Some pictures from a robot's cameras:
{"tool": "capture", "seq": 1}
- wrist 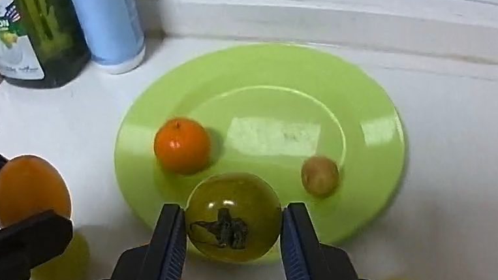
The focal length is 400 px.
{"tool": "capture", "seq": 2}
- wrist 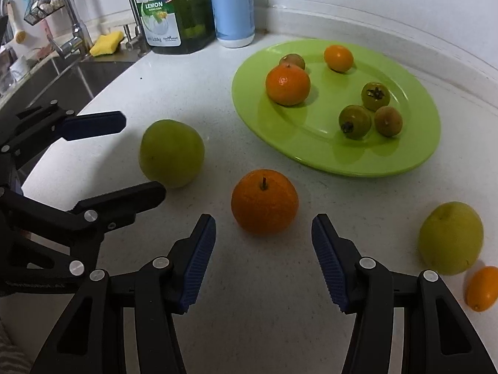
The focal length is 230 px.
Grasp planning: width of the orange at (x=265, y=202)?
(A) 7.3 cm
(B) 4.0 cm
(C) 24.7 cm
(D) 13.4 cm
B
